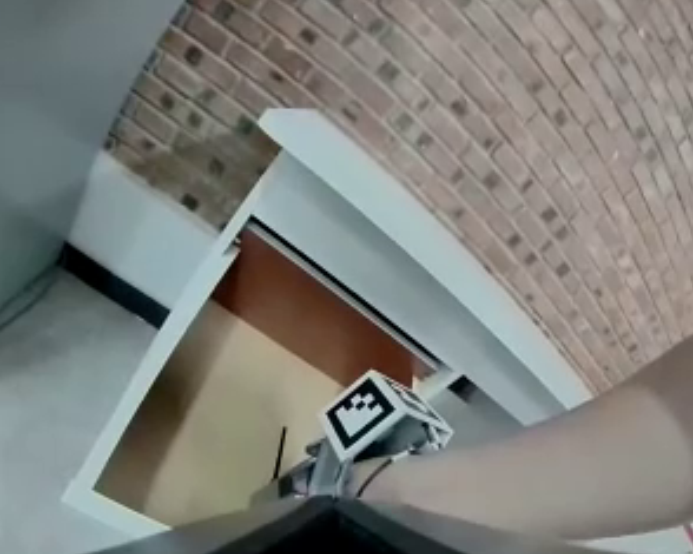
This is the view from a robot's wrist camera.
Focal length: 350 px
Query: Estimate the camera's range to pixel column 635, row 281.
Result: It's 102.8 centimeters away.
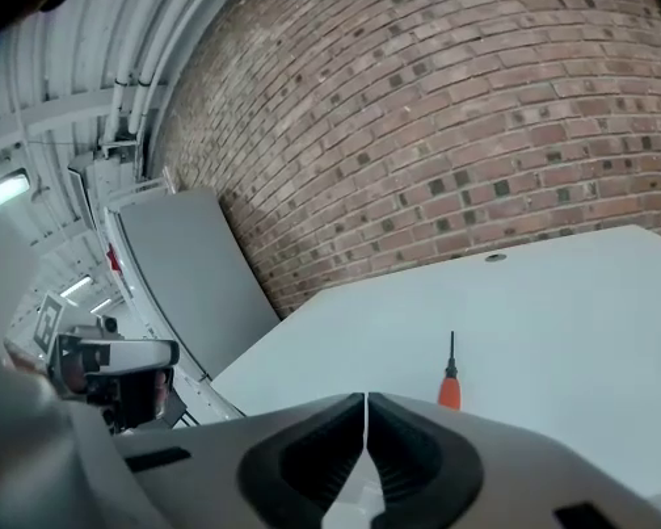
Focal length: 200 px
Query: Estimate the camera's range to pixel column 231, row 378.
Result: It's 48.9 centimeters away.
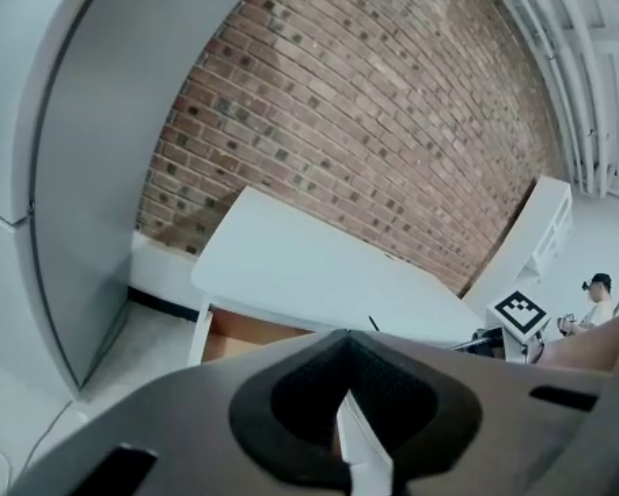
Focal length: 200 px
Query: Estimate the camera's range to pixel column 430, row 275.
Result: It's 120.4 centimeters away.
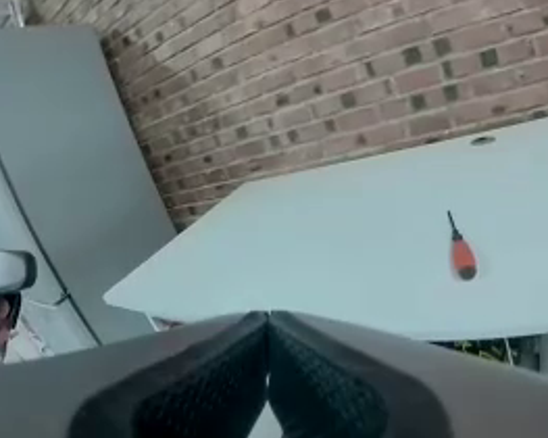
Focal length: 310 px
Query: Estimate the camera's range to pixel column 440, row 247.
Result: It's 40.7 centimeters away.
